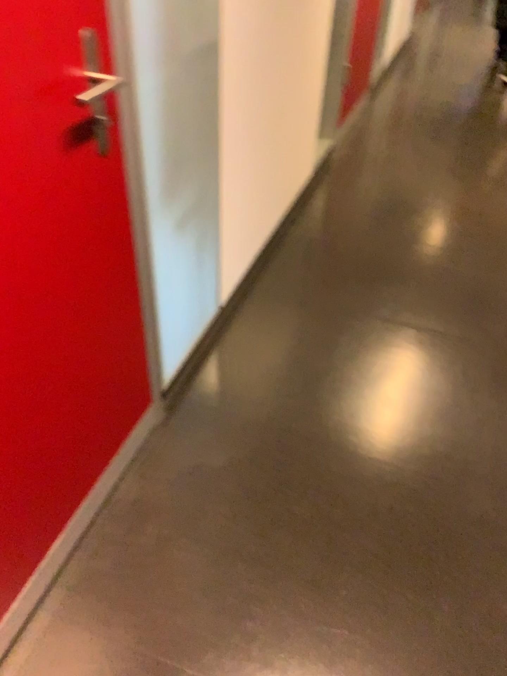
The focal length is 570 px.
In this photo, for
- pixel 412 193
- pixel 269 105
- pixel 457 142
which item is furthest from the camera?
pixel 457 142

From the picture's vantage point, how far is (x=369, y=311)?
2.28 metres

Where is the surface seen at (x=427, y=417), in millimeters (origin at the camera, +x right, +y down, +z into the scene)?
(577, 285, 1862)

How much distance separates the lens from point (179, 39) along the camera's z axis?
1.33 meters

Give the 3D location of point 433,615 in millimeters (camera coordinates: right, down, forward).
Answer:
(439, 691, 1374)

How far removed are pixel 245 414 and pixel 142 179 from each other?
2.78 ft

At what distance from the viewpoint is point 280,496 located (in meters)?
1.61

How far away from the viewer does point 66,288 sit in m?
1.14

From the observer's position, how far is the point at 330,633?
133 centimetres

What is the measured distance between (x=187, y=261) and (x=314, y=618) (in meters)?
1.04

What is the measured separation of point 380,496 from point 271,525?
328mm

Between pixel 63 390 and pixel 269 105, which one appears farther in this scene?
pixel 269 105

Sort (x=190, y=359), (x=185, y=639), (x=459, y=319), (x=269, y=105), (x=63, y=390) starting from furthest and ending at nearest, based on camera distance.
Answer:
(x=459, y=319) > (x=269, y=105) > (x=190, y=359) > (x=185, y=639) > (x=63, y=390)

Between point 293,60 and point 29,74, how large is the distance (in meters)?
1.61

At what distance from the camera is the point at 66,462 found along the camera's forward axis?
132cm

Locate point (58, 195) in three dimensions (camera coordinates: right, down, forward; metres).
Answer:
(-0.36, -0.25, 1.04)

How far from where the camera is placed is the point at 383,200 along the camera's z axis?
302cm

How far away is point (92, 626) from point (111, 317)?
28.6 inches

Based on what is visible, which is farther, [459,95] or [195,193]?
[459,95]

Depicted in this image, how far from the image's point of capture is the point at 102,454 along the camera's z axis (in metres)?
1.51

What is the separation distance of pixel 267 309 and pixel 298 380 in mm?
410

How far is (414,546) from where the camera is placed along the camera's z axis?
1511 millimetres

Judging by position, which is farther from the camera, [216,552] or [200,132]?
[200,132]
